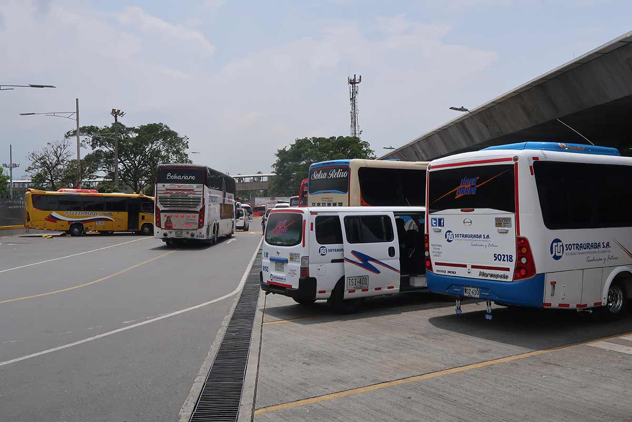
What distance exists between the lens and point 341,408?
564 centimetres

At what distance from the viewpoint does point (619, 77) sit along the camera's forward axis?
19625 mm

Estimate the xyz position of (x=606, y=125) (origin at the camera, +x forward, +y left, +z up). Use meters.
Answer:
(27.06, -13.89, 4.09)

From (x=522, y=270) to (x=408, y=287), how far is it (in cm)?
347

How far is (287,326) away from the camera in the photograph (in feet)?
32.3

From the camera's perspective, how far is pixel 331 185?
1900 cm

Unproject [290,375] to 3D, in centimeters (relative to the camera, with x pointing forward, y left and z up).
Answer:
(682, 30, -197)

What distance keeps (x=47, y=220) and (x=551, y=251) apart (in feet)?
122

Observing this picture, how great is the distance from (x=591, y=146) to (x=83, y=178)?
60835 millimetres

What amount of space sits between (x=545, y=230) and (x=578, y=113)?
17.4 metres

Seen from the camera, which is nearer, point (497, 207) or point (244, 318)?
point (497, 207)

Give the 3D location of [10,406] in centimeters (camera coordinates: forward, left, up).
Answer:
(581, 313, -200)

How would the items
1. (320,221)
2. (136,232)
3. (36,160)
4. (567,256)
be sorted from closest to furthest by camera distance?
(567,256), (320,221), (136,232), (36,160)

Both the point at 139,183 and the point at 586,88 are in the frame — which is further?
the point at 139,183

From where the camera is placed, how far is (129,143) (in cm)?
6812

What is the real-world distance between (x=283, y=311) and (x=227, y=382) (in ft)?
15.5

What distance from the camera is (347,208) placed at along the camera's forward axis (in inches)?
437

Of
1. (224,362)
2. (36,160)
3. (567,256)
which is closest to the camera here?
(224,362)

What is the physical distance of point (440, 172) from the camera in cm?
1024

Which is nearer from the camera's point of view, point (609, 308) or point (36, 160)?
point (609, 308)

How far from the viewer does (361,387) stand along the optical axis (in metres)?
6.30

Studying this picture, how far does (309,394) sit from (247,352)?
7.44ft

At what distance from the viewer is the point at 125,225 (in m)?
40.2
